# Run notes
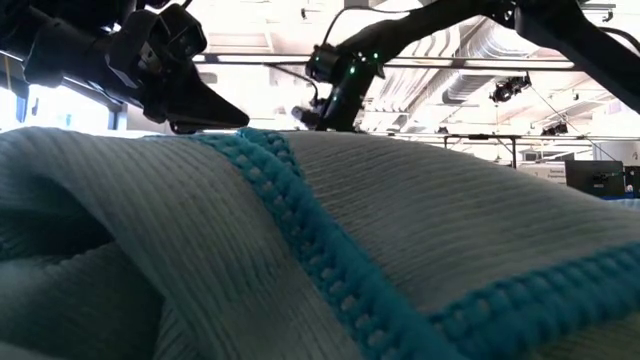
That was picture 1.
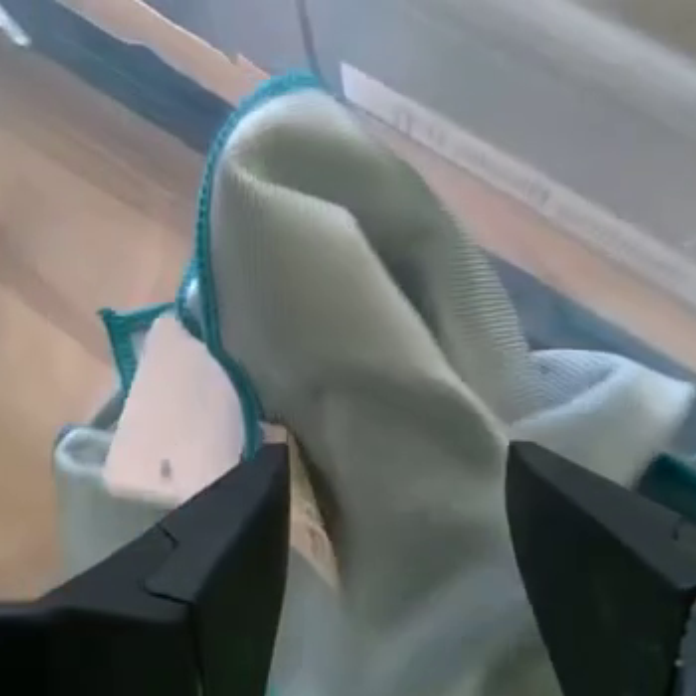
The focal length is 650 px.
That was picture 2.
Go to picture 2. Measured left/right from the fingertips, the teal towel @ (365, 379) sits 7mm left.
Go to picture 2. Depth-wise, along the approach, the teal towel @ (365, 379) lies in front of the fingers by 18mm.
